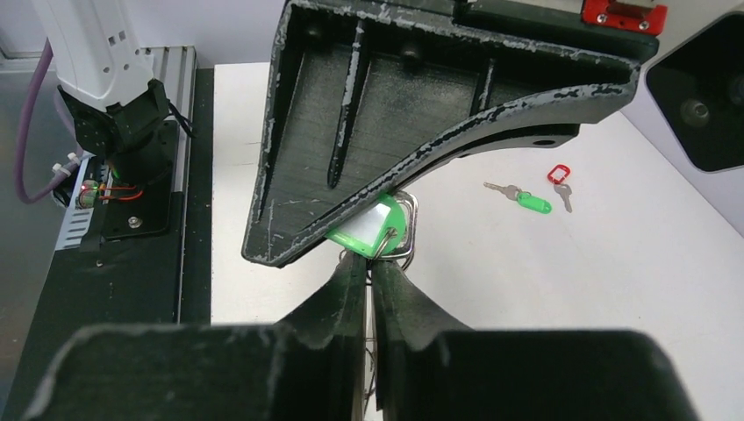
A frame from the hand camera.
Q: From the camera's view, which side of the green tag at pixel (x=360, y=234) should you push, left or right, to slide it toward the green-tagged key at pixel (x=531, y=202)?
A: Left
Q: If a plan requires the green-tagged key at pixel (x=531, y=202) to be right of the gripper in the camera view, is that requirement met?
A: Yes
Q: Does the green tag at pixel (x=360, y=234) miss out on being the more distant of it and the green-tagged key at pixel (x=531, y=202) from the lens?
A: Yes
